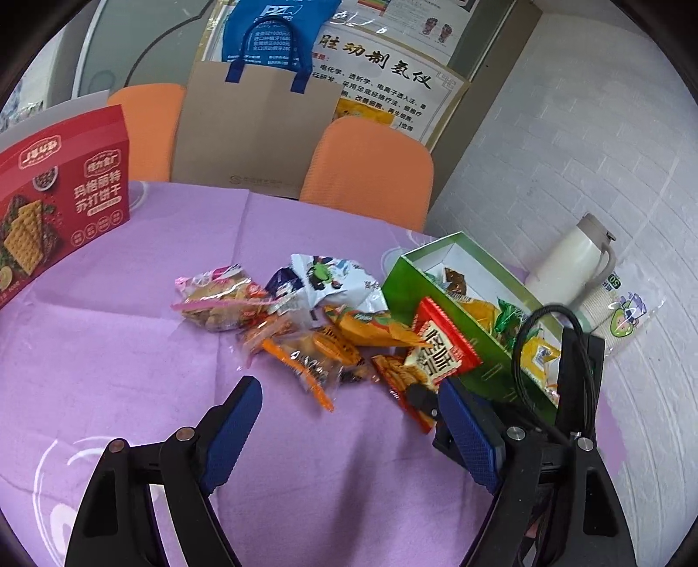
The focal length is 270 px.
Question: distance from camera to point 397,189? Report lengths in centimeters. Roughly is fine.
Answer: 69 centimeters

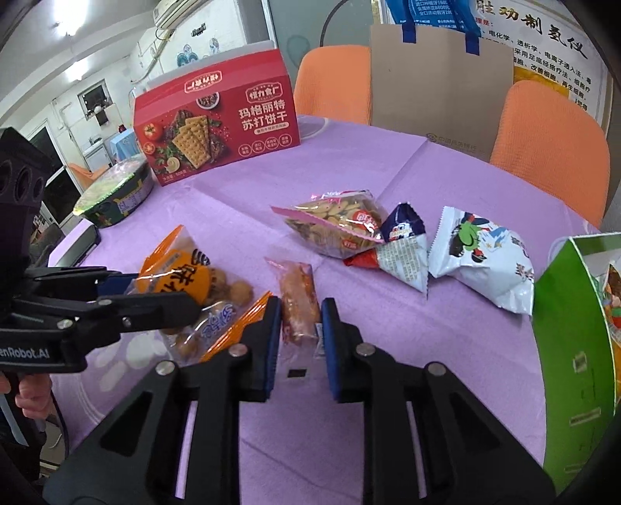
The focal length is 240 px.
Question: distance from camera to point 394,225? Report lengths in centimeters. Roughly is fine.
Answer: 14 centimeters

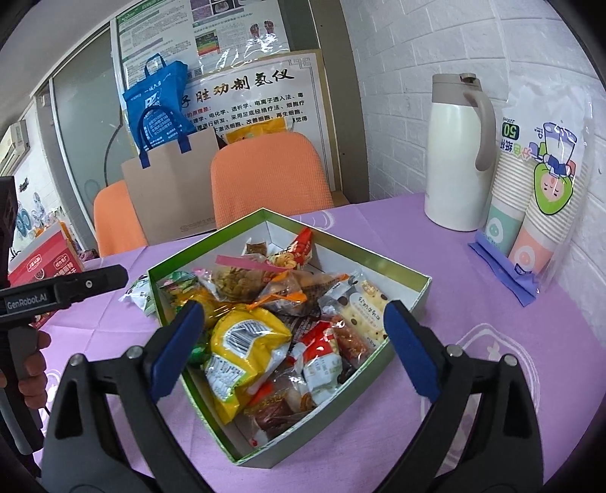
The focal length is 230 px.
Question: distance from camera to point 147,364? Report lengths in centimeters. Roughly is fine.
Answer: 6 centimeters

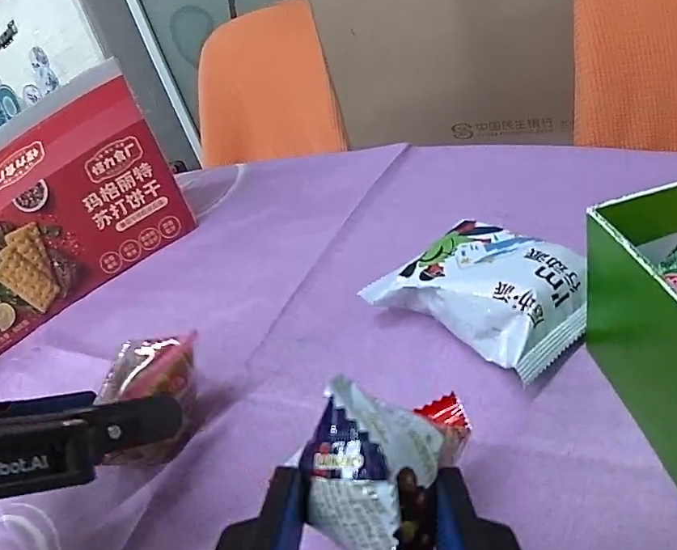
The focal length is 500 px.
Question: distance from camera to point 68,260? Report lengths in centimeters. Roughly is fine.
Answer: 38 centimeters

